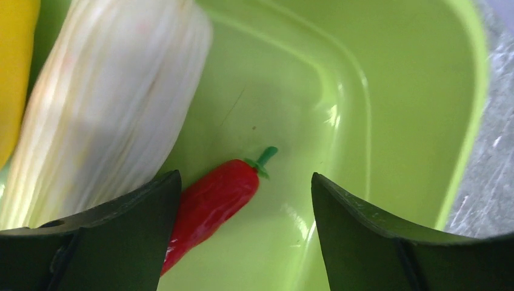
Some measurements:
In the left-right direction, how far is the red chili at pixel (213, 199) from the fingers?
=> Just about 1.8cm left.
